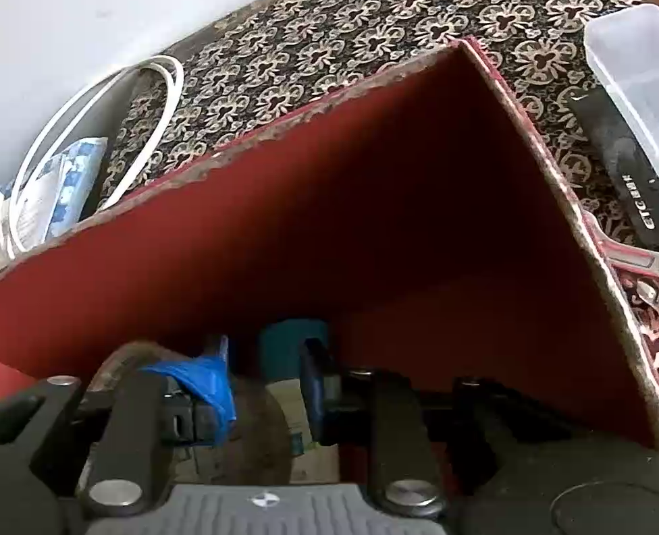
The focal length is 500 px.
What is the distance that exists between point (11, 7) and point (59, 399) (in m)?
0.542

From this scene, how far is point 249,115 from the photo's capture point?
14.35 inches

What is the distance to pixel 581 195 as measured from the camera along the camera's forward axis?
22.4 cm

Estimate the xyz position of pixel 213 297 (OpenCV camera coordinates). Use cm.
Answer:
(-5.1, 1.4, 21.8)

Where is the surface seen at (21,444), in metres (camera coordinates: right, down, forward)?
(-0.044, 0.027, 0.061)

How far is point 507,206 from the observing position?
0.614ft

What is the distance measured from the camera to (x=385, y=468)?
0.065m

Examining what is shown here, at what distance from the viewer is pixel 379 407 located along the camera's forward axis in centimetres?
8.3

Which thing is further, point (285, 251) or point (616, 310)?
point (285, 251)

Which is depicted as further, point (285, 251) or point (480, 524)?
point (285, 251)

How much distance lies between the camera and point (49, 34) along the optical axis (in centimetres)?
45.4

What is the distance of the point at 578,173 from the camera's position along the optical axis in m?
0.229

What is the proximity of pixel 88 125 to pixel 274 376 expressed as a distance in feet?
1.478

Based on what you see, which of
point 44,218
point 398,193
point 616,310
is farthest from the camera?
point 44,218

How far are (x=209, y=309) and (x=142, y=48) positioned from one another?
1.311 ft

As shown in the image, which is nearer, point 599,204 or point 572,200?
point 572,200

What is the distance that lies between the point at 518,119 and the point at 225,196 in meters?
0.100

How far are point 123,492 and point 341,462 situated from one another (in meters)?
0.153

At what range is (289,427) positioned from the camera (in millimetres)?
205

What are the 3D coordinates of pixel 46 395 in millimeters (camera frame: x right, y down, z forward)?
(-49, 24, 77)

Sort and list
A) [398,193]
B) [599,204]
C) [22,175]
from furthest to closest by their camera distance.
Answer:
1. [22,175]
2. [599,204]
3. [398,193]

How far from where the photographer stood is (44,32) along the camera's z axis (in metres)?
0.450

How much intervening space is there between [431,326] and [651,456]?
0.528 feet
